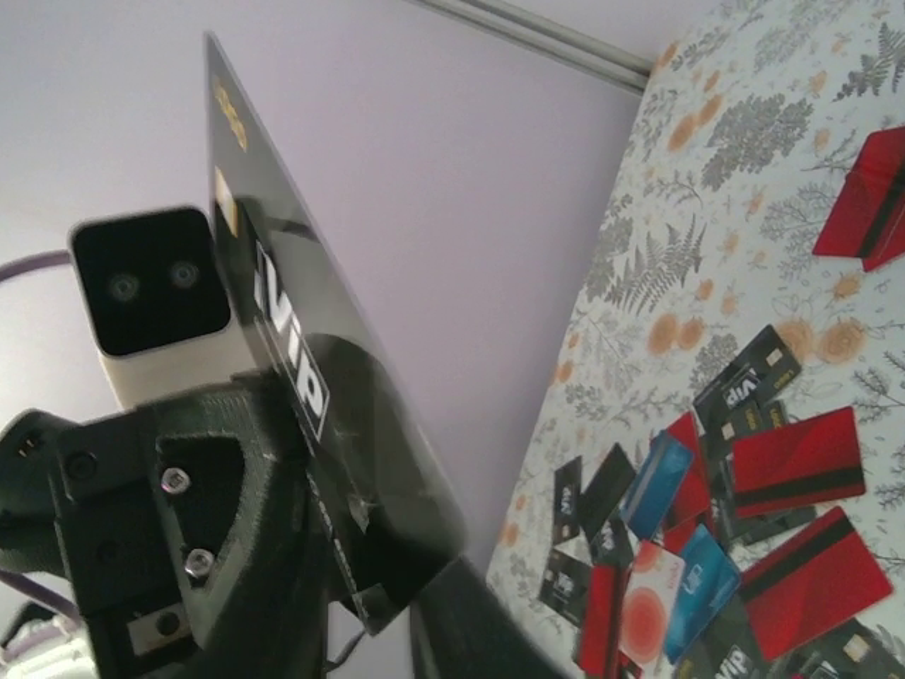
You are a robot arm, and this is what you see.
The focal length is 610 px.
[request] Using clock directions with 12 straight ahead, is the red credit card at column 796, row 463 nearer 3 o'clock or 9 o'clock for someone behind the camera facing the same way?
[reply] 3 o'clock.
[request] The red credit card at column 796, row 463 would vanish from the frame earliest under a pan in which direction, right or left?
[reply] Left.
